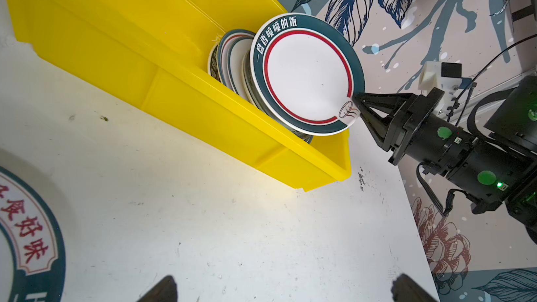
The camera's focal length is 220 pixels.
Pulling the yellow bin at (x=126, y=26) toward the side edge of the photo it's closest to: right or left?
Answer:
left
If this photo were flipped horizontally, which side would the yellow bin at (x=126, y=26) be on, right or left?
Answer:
right
